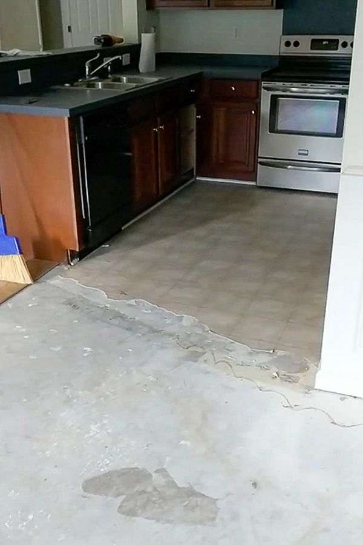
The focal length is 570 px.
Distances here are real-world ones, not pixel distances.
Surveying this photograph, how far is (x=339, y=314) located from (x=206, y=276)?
1.19 m

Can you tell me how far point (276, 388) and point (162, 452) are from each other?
0.56m

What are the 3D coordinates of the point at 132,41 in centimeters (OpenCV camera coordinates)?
(-42, -195, 485)

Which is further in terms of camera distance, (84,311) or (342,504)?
(84,311)

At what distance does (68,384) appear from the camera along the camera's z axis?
88.9 inches

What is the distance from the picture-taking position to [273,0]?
14.9 feet

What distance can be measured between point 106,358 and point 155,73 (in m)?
2.84

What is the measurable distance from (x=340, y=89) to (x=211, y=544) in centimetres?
357

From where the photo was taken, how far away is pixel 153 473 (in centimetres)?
182

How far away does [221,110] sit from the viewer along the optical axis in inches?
182

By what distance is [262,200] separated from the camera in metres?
4.46

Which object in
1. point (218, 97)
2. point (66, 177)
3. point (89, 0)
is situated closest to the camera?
point (66, 177)

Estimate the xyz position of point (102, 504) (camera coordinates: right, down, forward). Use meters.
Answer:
(-0.23, 0.69, 1.70)

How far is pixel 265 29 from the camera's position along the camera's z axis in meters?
4.89

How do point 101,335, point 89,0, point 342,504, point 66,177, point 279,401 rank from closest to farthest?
point 342,504
point 279,401
point 101,335
point 66,177
point 89,0

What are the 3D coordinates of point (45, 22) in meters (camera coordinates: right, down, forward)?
(-1.58, -2.90, 6.65)

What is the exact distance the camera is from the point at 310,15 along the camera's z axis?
15.5 feet

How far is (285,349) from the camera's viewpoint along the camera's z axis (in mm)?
2492

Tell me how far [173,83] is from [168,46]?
4.40 ft

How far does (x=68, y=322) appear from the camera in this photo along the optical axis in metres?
2.71

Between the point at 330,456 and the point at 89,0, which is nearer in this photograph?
the point at 330,456

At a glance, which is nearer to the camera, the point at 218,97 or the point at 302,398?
the point at 302,398

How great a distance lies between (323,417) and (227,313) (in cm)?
85
